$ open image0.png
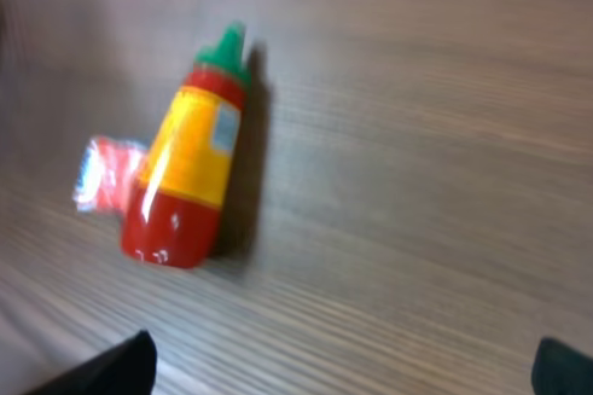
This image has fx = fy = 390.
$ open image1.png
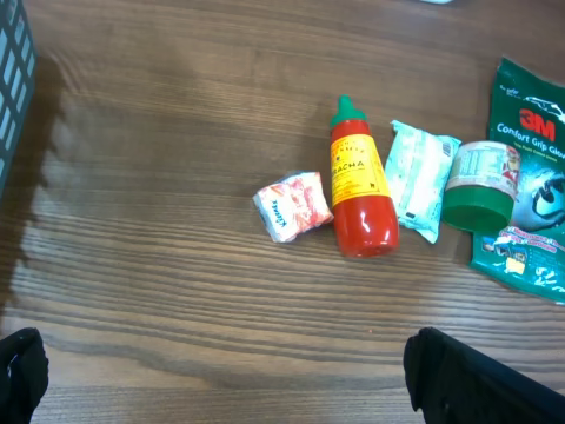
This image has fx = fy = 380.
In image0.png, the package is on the left.
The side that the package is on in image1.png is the right.
